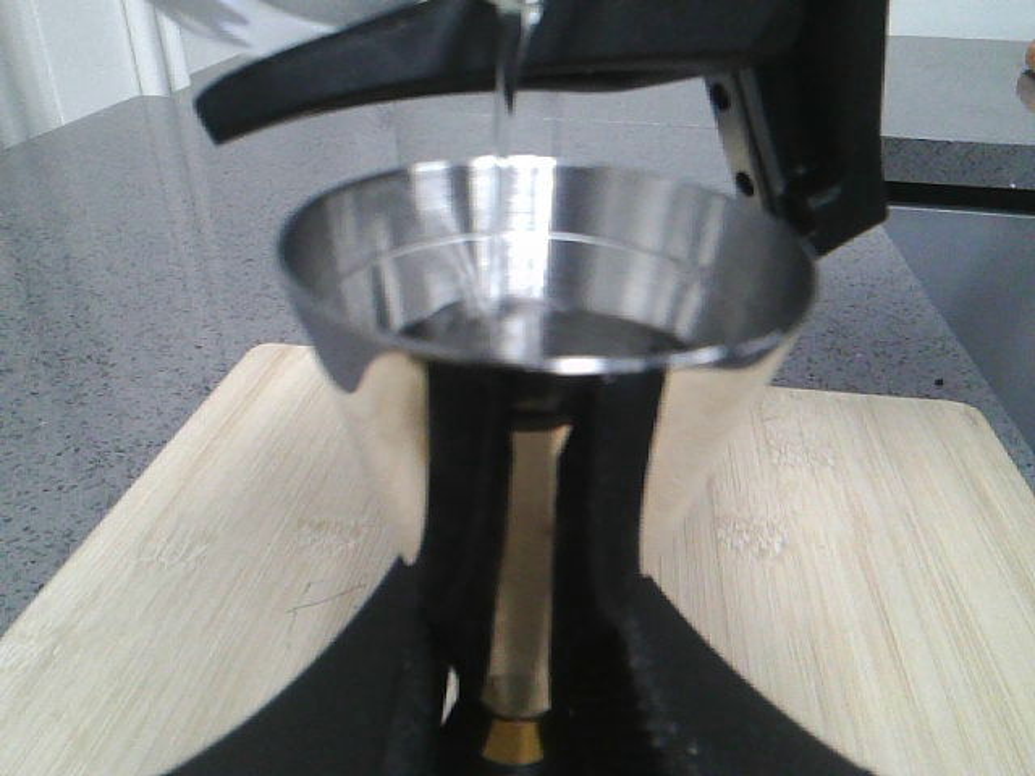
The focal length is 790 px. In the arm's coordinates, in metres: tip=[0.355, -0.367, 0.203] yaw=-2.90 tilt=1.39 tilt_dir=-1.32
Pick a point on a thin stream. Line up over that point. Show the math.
Thin stream: at (510, 97)
Going straight down, the gripper lands at: (515, 582)
Gap right in the image ~ 0.000 m
Gap up in the image ~ 0.023 m
Image right, in the arm's axes = (cos(yaw), sin(yaw)) = (cos(-2.90), sin(-2.90)) = (-0.971, -0.239)
Image up, in the arm's axes = (-sin(yaw), cos(yaw)) = (0.239, -0.971)
Move = gap right * image right + gap up * image up = 0.000 * (-0.971, -0.239) + 0.023 * (0.239, -0.971) = (0.005, -0.022) m
New position = tip + move = (0.355, -0.367) + (0.005, -0.022) = (0.360, -0.389) m
Length of the move = sqrt(0.005**2 + (-0.022)**2) = 0.023 m
Lined up already (within 0.02 m)? 0.023 >= 0.02, so no
